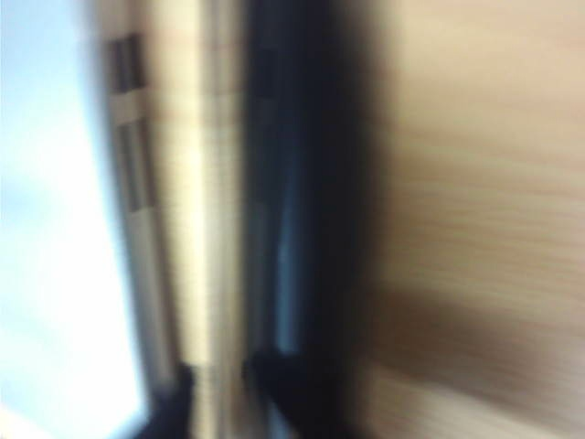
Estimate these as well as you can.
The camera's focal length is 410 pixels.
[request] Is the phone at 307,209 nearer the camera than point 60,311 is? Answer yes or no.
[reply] yes
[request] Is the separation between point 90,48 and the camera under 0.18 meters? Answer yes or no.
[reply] yes
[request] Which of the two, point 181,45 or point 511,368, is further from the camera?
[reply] point 181,45
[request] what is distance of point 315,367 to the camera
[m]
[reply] 0.126
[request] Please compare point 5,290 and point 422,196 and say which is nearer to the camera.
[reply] point 422,196
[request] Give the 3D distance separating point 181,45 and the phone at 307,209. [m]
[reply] 0.058
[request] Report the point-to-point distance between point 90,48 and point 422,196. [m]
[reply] 0.098
